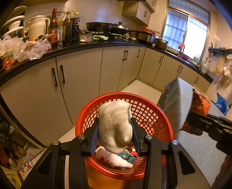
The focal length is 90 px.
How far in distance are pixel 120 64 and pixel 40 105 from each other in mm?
891

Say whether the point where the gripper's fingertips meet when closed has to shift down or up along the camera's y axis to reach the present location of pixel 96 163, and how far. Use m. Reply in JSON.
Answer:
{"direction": "down", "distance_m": 0.064}

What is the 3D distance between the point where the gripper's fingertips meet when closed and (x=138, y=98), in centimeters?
12.9

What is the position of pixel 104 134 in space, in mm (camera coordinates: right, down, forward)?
(-12, 40, 87)

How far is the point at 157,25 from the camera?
4.558 ft

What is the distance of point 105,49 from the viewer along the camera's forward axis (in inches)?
26.10

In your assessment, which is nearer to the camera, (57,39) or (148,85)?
(57,39)

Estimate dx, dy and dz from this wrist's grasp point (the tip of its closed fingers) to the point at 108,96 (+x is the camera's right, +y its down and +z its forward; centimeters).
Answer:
(-1.7, -3.4, 9.5)

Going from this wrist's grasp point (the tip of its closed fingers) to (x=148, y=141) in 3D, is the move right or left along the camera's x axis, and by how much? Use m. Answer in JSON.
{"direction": "right", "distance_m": 0.030}

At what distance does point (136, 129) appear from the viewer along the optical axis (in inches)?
3.52

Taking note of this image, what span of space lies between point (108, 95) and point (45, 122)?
0.59 metres

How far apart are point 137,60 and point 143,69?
0.34m

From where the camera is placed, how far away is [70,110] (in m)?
0.68

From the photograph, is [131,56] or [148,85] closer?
[131,56]

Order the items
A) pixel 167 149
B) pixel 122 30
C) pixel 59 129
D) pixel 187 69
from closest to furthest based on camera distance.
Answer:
pixel 167 149
pixel 59 129
pixel 122 30
pixel 187 69

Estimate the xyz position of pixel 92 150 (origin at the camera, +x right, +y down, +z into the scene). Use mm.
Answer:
(-20, 49, 67)

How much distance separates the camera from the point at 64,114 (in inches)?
24.97

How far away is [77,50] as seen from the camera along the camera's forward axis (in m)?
0.47

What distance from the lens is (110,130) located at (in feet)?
0.28

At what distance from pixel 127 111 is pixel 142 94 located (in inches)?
58.42

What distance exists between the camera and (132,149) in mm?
199

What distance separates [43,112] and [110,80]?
0.75m

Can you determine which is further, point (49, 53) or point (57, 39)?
point (57, 39)

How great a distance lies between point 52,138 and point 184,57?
2.53 m

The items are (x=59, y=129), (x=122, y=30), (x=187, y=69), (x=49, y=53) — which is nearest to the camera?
(x=49, y=53)

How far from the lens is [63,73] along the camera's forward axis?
0.45 meters

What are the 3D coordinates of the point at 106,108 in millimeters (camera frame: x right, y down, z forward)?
(-10, 13, 98)
